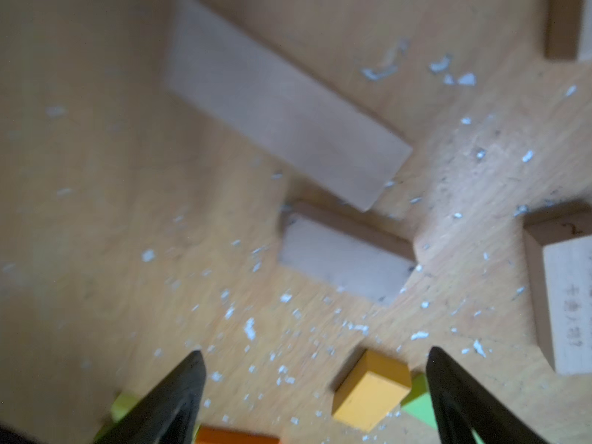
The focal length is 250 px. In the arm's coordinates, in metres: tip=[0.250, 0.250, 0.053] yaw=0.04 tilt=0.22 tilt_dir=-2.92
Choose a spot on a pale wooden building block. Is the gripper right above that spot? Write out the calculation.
Pale wooden building block: pixel (576, 246)
Where the gripper would land: (329, 277)
Offset right in the picture ≈ 0.090 m
Offset up in the picture ≈ 0.039 m
Picture right, in the arm's axes = (cos(yaw), sin(yaw)) = (cos(0.04), sin(0.04)) = (0.999, 0.040)
Picture up, in the arm's axes = (-sin(yaw), cos(yaw)) = (-0.040, 0.999)
Move = offset right · picture right + offset up · picture up = 0.090 · (0.999, 0.040) + 0.039 · (-0.040, 0.999) = (0.088, 0.043) m
Target = tip + move = (0.250, 0.250) + (0.088, 0.043) = (0.338, 0.293) m
Distance to move = √(0.088² + 0.043²) = 0.098 m
Lined up (within 0.02 m)? 0.098 ≥ 0.02, so no
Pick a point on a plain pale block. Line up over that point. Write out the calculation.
Plain pale block: pixel (351, 257)
Where the gripper would land: (329, 277)
Offset right in the picture ≈ 0.010 m
Offset up in the picture ≈ 0.023 m
Picture right, in the arm's axes = (cos(yaw), sin(yaw)) = (cos(0.04), sin(0.04)) = (0.999, 0.040)
Picture up, in the arm's axes = (-sin(yaw), cos(yaw)) = (-0.040, 0.999)
Move = offset right · picture right + offset up · picture up = 0.010 · (0.999, 0.040) + 0.023 · (-0.040, 0.999) = (0.009, 0.023) m
Target = tip + move = (0.250, 0.250) + (0.009, 0.023) = (0.259, 0.273) m
Distance to move = √(0.009² + 0.023²) = 0.025 m
Lined up before the move (within 0.02 m)? 0.025 ≥ 0.02, so no
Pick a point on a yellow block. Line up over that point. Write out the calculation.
Yellow block: pixel (376, 385)
Where the gripper would land: (329, 277)
Offset right in the picture ≈ 0.032 m
Offset up in the picture ≈ -0.059 m
Picture right, in the arm's axes = (cos(yaw), sin(yaw)) = (cos(0.04), sin(0.04)) = (0.999, 0.040)
Picture up, in the arm's axes = (-sin(yaw), cos(yaw)) = (-0.040, 0.999)
Move = offset right · picture right + offset up · picture up = 0.032 · (0.999, 0.040) + (-0.059) · (-0.040, 0.999) = (0.034, -0.058) m
Target = tip + move = (0.250, 0.250) + (0.034, -0.058) = (0.284, 0.192) m
Distance to move = √(0.034² + (-0.058)²) = 0.067 m
Lined up before the move (within 0.02 m)? 0.067 ≥ 0.02, so no
